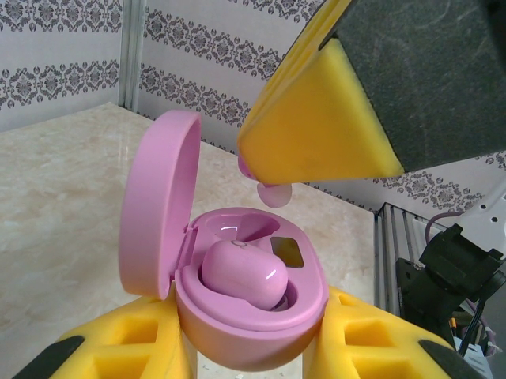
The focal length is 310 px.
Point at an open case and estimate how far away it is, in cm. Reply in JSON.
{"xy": [159, 214], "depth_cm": 6.8}
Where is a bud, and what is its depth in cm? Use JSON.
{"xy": [273, 193], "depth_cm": 9.6}
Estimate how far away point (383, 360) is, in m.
0.061
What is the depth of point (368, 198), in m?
0.749
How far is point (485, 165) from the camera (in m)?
0.634
